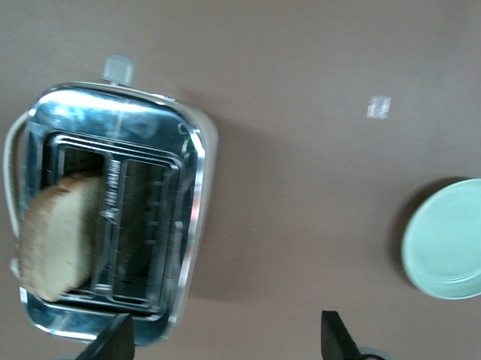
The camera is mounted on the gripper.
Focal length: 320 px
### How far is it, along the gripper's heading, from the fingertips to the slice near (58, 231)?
Something like 0.092 m.

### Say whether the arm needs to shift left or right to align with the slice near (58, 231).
Confirmed: left.

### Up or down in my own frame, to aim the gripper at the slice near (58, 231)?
You'd move up.

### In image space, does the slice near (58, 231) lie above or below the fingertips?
The slice near (58, 231) appears above the fingertips in the shot.

